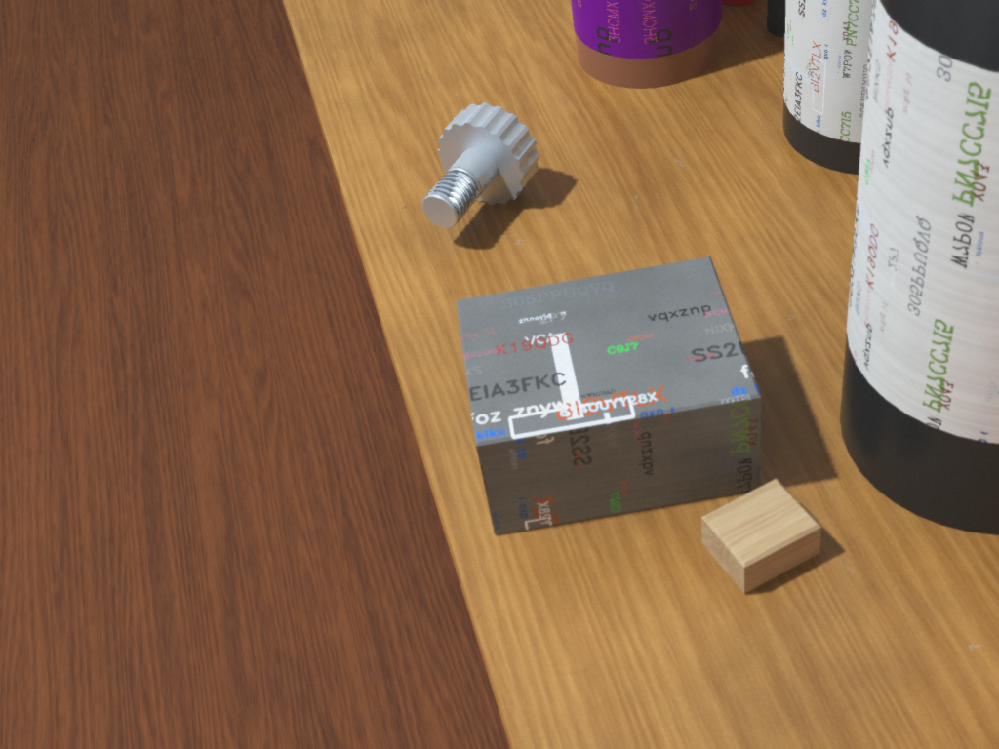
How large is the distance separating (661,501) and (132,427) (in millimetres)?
1318

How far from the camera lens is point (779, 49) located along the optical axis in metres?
0.58

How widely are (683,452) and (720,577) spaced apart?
0.126 ft

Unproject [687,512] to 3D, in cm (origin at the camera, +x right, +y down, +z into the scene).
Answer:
(5.8, 4.2, 41.0)

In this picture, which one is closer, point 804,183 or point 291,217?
point 804,183

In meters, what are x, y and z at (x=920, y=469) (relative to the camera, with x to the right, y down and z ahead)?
(0.121, 0.027, 0.384)

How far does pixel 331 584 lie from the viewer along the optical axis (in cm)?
142.4

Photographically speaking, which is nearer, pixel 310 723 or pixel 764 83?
pixel 764 83

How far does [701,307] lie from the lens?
41.0 centimetres

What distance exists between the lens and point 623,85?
575 mm

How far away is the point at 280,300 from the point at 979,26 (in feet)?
5.02

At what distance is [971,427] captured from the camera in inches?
14.26

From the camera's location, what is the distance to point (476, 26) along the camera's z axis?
0.63 meters

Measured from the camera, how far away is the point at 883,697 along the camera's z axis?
1.174ft

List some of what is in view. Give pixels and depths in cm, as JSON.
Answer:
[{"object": "block", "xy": [761, 535], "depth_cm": 38.3}, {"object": "bolt", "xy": [480, 163], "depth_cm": 50.7}]

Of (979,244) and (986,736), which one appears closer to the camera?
(979,244)

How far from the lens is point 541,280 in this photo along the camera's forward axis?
49.4cm

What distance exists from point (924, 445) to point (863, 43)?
168 millimetres
